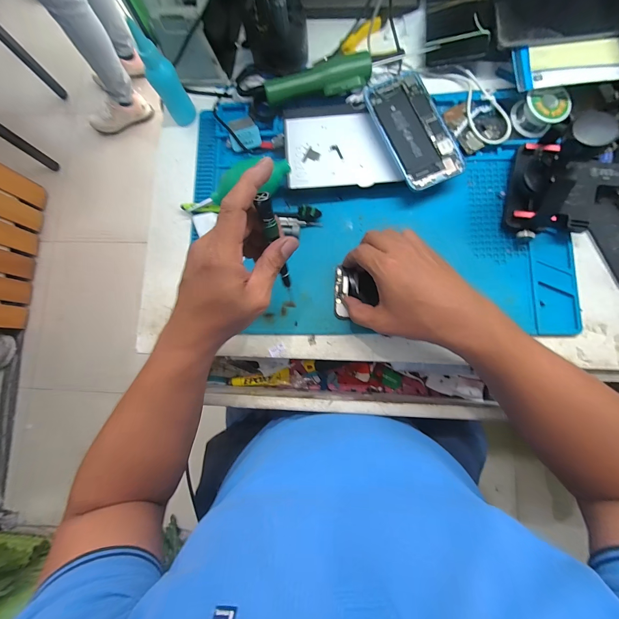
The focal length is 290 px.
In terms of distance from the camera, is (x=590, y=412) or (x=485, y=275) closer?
(x=590, y=412)

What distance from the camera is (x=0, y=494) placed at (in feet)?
3.783

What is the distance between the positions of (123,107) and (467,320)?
1.548 meters

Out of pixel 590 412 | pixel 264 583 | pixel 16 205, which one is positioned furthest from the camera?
pixel 16 205

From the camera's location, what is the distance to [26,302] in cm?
119.1

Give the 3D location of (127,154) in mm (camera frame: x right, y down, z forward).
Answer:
(-848, -722, 1345)

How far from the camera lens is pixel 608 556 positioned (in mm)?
219

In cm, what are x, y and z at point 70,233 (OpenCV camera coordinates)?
(-106.3, -33.5, 128.5)

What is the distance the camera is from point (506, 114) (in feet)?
1.231

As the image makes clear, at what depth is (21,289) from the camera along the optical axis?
3.824ft

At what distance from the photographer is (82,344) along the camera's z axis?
136.1 cm

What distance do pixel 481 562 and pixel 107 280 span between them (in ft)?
5.515

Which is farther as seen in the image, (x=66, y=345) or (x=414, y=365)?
(x=66, y=345)

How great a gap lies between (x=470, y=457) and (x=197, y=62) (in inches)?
27.70

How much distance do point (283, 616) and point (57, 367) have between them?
5.125 ft

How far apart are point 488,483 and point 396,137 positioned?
1159 mm

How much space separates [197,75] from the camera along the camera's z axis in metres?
0.399

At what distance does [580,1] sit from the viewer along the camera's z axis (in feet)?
1.248

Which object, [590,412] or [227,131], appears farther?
[227,131]

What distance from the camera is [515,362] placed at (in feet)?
0.826

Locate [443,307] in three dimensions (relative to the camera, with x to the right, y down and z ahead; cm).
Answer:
(12.2, -0.2, 26.3)

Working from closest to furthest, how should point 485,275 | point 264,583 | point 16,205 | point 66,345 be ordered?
point 264,583, point 485,275, point 16,205, point 66,345

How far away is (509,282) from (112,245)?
160.8 centimetres
